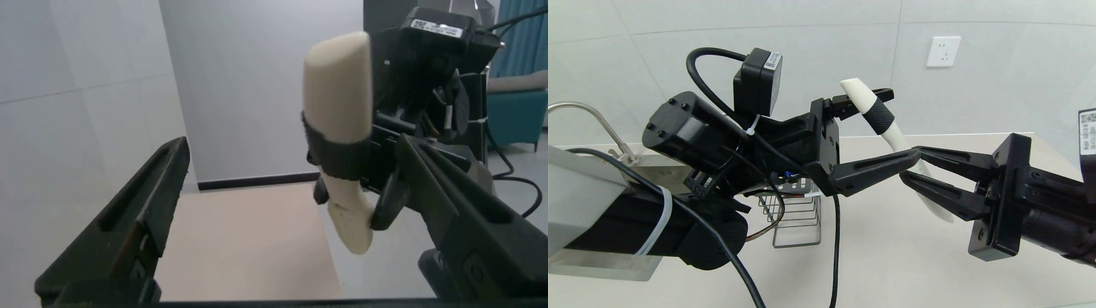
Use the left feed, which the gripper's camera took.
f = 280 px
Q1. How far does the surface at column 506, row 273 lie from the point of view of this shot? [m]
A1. 0.069 m

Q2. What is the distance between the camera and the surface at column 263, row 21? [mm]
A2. 1547 mm

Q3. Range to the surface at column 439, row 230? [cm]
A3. 9.7 cm

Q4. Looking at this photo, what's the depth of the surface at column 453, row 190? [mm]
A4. 92 mm

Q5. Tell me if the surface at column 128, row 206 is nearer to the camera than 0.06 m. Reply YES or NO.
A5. NO

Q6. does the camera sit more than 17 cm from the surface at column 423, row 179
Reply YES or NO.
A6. NO

